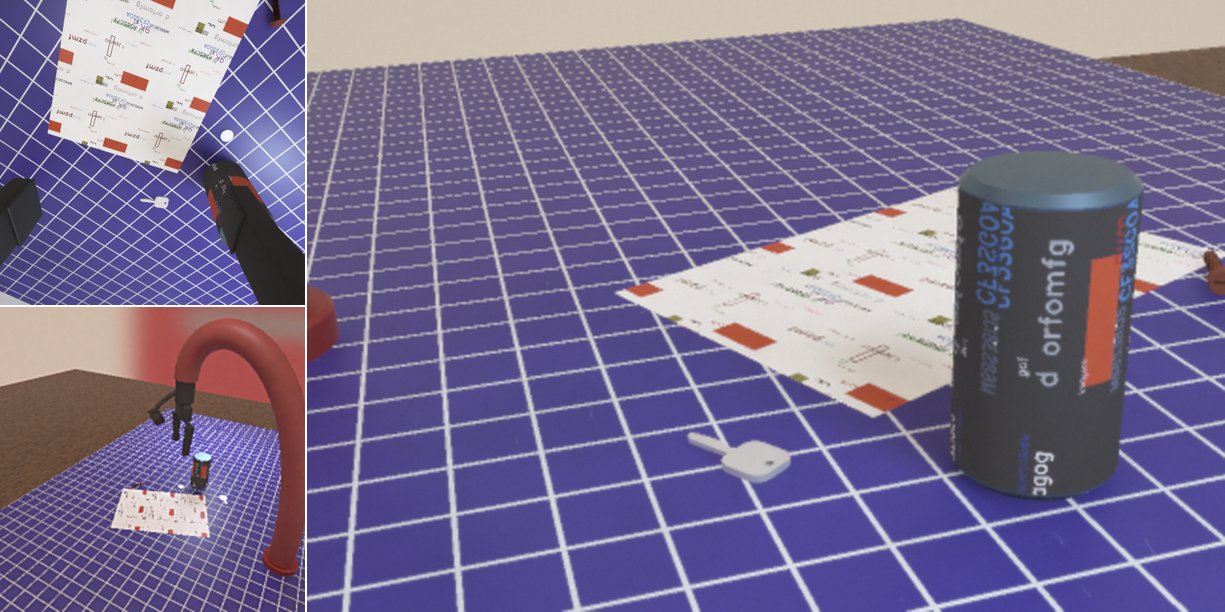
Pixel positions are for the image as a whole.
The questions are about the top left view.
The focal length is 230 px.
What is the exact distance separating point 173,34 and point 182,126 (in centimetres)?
12.1

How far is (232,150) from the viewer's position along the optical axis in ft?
1.147

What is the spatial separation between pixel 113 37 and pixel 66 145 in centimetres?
17.2

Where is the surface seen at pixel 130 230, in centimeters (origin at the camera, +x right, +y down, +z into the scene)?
(-4.2, 14.8, 43.0)

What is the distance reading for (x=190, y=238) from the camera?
0.438 metres

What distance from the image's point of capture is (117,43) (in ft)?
0.926

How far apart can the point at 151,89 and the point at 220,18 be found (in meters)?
0.118

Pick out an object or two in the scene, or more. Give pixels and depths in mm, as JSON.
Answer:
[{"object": "coin", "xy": [226, 135], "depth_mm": 336}, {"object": "key", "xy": [158, 201], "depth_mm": 393}, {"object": "bolt", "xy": [276, 14], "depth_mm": 258}]

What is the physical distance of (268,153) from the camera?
1.151 ft

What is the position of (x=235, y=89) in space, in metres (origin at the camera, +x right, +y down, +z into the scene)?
(0.113, -0.086, 0.306)

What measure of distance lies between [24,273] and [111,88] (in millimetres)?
456

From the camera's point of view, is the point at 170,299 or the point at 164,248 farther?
the point at 170,299

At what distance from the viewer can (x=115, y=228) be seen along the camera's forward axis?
1.408 ft

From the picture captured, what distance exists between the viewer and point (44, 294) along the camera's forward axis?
0.527 meters

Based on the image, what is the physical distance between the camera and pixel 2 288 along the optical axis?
0.520m

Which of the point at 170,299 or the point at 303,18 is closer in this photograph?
the point at 303,18

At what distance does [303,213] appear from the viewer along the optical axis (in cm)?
40.6

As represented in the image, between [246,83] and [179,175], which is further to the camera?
[179,175]
